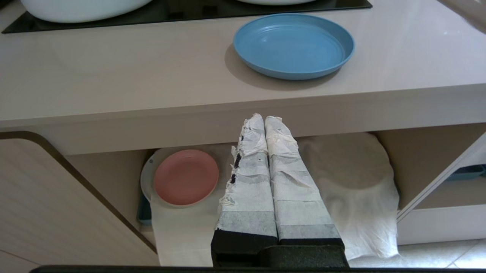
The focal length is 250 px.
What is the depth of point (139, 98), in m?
0.38
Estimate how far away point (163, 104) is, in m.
0.36
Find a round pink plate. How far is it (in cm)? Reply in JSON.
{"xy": [186, 176], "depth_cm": 78.4}
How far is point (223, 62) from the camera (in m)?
0.43
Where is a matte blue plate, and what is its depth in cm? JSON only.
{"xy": [296, 46], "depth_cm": 44.6}
